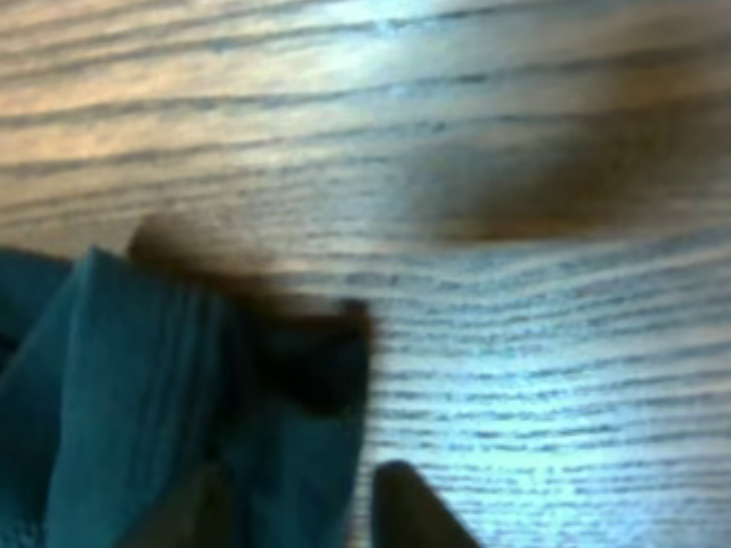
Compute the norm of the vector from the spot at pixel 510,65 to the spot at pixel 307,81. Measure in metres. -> About 0.03 m apart.
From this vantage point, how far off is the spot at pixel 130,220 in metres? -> It's 0.14 m away.
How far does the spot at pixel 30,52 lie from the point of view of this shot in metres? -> It's 0.13 m away.
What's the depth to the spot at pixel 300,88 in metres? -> Estimated at 0.12 m.
